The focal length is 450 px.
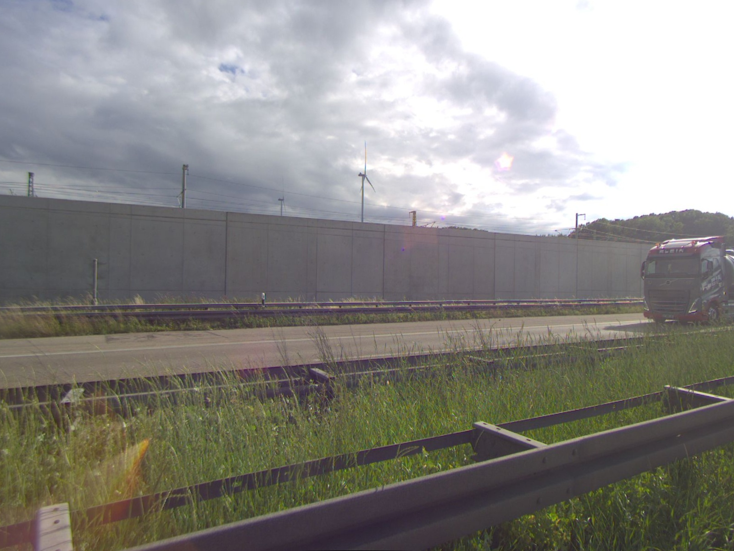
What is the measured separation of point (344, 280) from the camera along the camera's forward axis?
27662mm

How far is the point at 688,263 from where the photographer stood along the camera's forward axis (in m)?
23.3

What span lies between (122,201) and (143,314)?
7.73m

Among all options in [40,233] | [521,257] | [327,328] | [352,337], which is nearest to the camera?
[352,337]

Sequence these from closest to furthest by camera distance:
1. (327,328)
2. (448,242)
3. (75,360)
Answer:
(75,360) < (327,328) < (448,242)

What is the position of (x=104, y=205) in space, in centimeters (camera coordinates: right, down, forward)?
(-1234, -318, 2101)

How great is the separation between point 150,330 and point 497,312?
58.9 feet

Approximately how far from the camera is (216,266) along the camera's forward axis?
77.5ft

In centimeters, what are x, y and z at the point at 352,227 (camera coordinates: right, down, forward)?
(-92, -287, 2797)

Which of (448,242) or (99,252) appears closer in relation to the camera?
(99,252)

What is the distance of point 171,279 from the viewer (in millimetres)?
22483

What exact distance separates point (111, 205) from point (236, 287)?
23.0 feet

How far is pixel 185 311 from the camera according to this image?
17.3m

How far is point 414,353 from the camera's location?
9.89 meters

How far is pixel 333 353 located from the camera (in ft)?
32.4

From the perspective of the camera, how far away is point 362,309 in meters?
21.3

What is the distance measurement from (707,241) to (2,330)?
28548mm

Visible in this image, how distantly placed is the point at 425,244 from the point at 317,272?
8.39 meters

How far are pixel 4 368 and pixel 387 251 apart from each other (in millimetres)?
22928

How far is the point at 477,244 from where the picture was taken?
33.5 meters

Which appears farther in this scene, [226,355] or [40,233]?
[40,233]

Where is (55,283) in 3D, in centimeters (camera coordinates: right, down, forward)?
(-1394, 35, 1996)

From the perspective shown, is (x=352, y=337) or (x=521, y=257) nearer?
(x=352, y=337)
